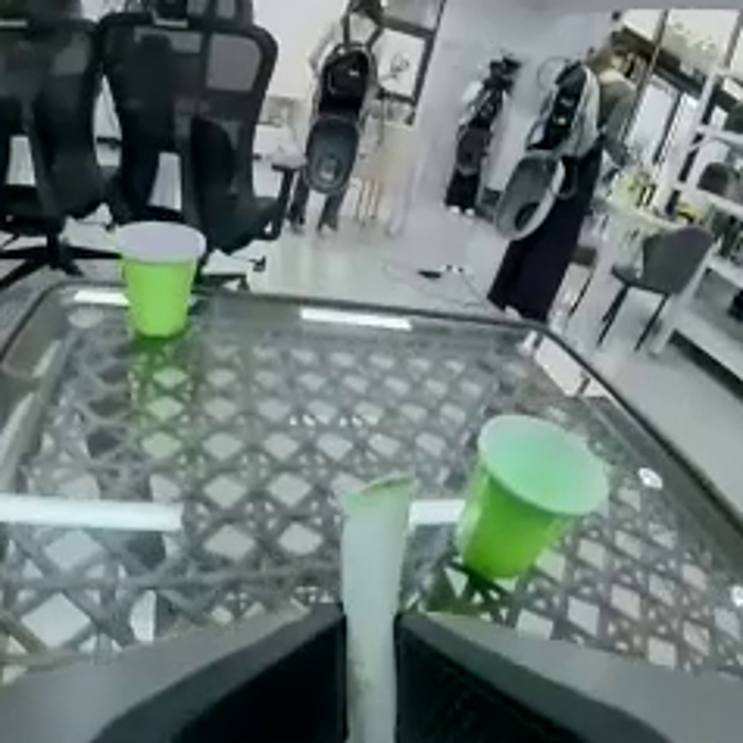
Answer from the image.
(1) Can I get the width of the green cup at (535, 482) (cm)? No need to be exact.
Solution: About 6 cm across.
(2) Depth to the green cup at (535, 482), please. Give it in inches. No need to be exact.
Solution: It's about 9 in away.
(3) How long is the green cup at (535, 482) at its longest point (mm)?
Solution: Probably 87 mm.
